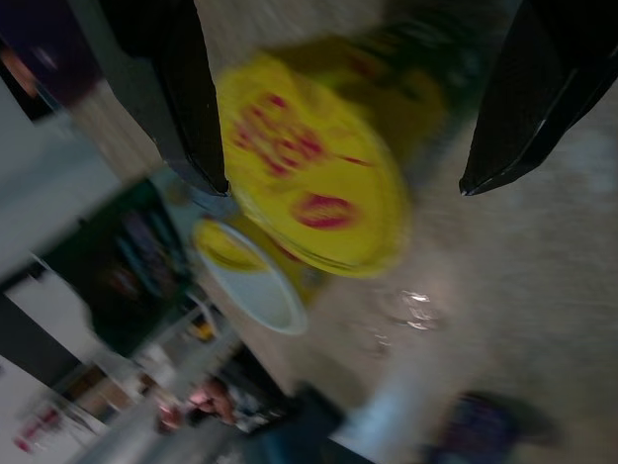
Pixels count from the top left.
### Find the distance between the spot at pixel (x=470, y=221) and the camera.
Estimated at 219 millimeters.

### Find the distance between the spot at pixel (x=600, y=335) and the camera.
Estimated at 210 millimeters.

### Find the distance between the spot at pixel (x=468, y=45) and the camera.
Estimated at 160 millimeters.

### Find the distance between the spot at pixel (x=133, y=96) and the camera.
Estimated at 70 millimeters.

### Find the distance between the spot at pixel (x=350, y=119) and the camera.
Estimated at 113 millimeters.

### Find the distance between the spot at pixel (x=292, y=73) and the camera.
Estimated at 116 millimeters.

